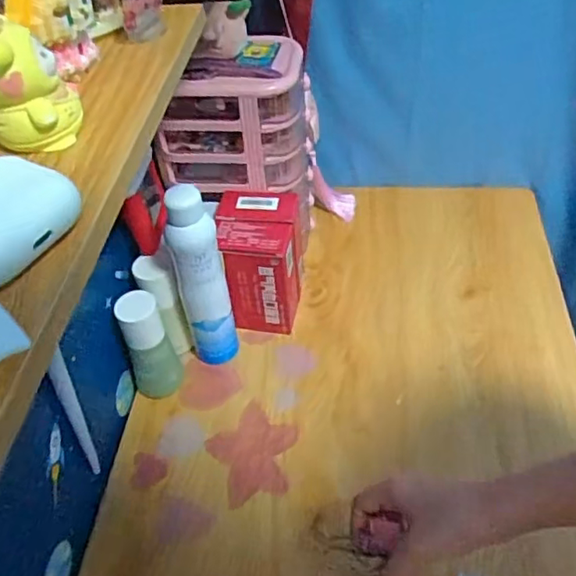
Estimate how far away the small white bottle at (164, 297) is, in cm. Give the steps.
Edges: (137, 257), (190, 349)
Physical size ~ 12.4 cm
Size in pixels = sqrt((190 - 137)**2 + (349 - 257)**2) = 106 px
Focal length ~ 600 px
Depth = focal length * physical size / size in pixels = 600 * 12.4 / 106 = 70.2 cm
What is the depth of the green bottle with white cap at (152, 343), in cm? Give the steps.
Edges: (133, 290), (166, 396)
Physical size ~ 12.4 cm
Size in pixels = sqrt((166 - 133)**2 + (396 - 290)**2) = 111 px
Depth = focal length * physical size / size in pixels = 600 * 12.4 / 111 = 67.0 cm
